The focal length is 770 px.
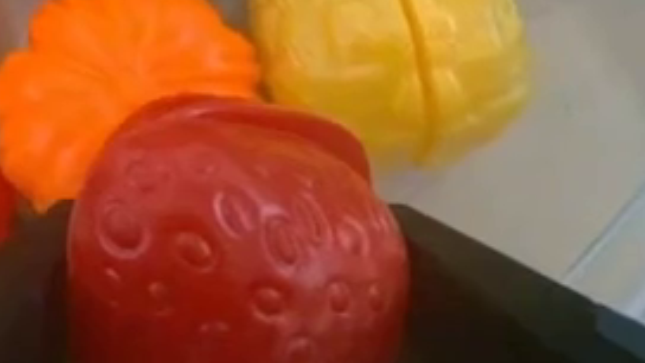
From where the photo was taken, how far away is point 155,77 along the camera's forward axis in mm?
134

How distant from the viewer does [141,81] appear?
0.133 meters

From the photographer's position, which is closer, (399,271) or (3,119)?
(399,271)

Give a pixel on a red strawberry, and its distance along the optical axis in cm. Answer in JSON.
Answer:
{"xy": [231, 288], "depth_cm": 8.3}

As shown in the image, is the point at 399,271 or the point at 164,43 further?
the point at 164,43

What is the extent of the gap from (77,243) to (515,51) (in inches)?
3.58

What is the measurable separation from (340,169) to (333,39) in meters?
0.051

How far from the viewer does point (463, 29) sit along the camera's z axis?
14.1 cm

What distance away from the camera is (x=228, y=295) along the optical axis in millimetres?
83

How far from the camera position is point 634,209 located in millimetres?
193

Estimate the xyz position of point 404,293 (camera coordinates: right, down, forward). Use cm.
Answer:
(0.9, 1.3, 9.5)

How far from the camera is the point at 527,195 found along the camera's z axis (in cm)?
18.8

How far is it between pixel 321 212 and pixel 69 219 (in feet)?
0.097

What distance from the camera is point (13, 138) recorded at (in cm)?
13.3

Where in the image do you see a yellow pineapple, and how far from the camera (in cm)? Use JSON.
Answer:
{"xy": [387, 15], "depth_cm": 13.9}

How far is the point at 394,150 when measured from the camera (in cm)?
15.1

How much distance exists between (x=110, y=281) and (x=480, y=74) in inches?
3.29

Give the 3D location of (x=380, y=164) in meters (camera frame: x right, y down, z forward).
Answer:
(0.011, -0.003, 0.156)
